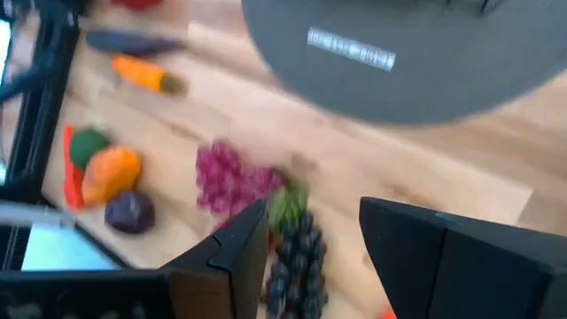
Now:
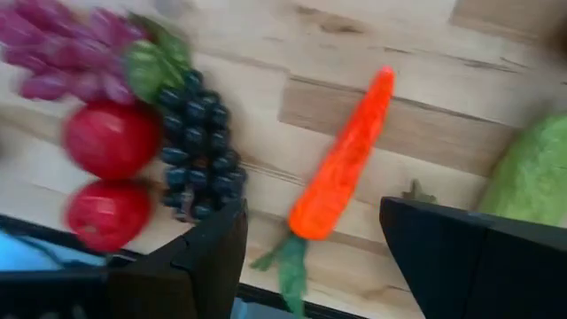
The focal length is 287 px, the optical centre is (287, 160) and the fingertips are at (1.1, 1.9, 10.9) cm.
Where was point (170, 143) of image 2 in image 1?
[282, 265]
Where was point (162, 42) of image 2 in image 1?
[291, 189]
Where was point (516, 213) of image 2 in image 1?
out of view
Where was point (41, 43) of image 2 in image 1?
[223, 179]
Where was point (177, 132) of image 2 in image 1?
[287, 258]
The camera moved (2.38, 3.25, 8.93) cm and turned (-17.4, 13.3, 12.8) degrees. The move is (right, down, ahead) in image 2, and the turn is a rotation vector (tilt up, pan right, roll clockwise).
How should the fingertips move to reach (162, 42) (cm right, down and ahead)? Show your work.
Same point in image 1: (291, 189)
Lens distortion: small
With the camera's turn undone = (291, 189) rotated by (17.4, -13.3, -12.8) degrees = (220, 107)
Disparity in y = 107 - 42 = 65 px
Pixels from centre = 107 - 160 = -53 px
Depth = (focal length × move down - pixels from centre × move ahead) / disparity = (287 × 3.25 - (-53) × 8.93) / 65 = (932.75 - (-473.29)) / 65 = 1406.04 / 65 = 21.6 cm
Right of the camera = (x - centre x) × depth / focal length = (162 - 287) × 21.6 / 287 = -9.4 cm
Down from the camera = (y - centre y) × depth / focal length = (42 - 160) × 21.6 / 287 = -8.9 cm
Offset = (right, down, depth) - fingertips = (-9.4, -8.9, 21.6) - (1.1, 1.9, 10.9) = (-10.5, -10.8, 10.7) cm
If I closed now, would that point be between the fingertips? no
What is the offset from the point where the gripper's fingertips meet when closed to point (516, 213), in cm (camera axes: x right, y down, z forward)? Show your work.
Same point in image 1: out of view, so can't triangulate
Depth by eye ≈ 20.0 cm
Right of the camera ≈ 16.1 cm
Down from the camera ≈ 3.8 cm
Offset = (right, down, depth) - fingertips = (16.1, 3.8, 20.0) - (1.1, 1.9, 10.9) = (15.0, 1.9, 9.1) cm
If I closed now, would that point be between the fingertips? no
